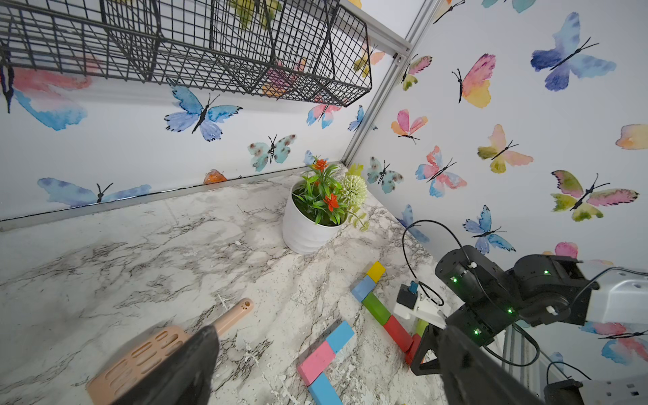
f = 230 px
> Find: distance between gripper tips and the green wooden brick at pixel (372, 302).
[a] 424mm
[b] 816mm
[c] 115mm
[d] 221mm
[a]
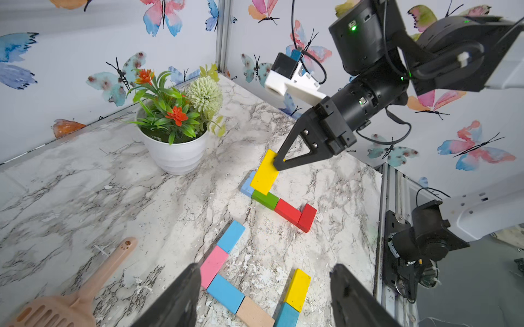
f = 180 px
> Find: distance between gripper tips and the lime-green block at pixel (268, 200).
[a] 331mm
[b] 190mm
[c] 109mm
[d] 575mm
[a]
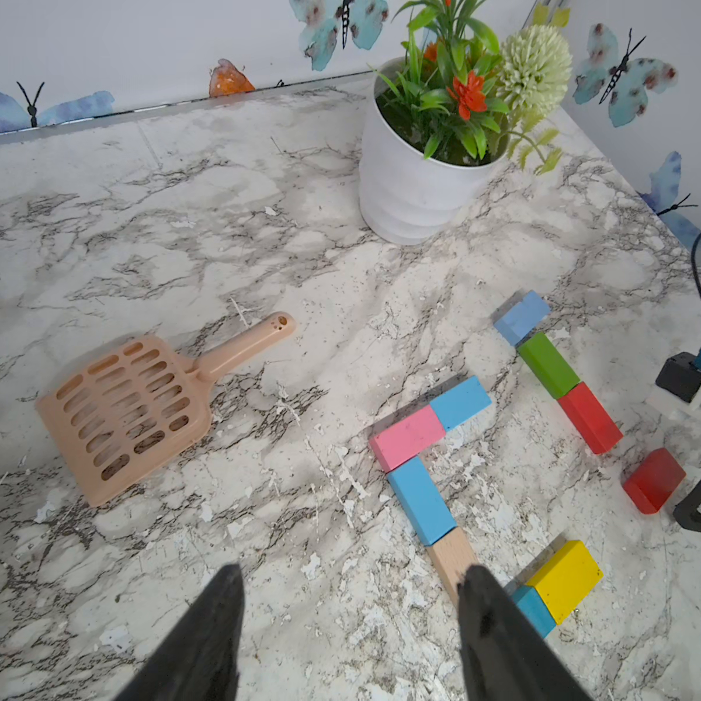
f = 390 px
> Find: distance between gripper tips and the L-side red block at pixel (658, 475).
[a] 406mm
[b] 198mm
[a]
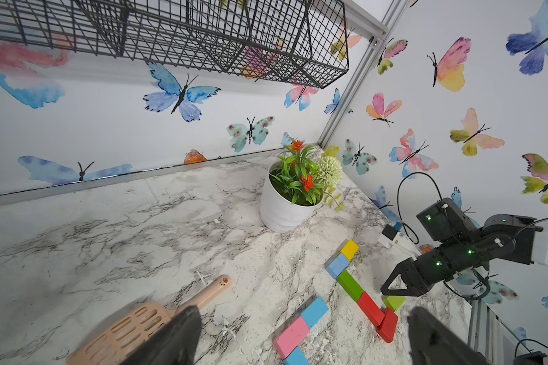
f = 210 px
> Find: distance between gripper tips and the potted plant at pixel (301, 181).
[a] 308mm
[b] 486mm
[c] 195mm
[a]
